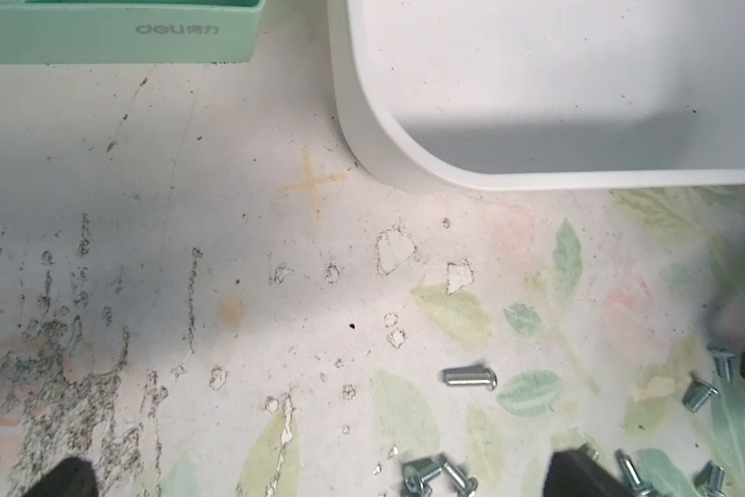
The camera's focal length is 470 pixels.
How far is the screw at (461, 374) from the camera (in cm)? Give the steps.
Real size ≈ 2.5 cm
Edges: (441, 372), (496, 378)
Size in pixels = √((496 − 441)² + (378 − 372)²) = 55 px
Depth = focal length × real size ÷ size in pixels = 470 × 2.5 ÷ 55 = 21.4 cm
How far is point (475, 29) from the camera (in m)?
0.252
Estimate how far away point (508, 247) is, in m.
0.240
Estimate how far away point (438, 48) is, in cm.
24.5
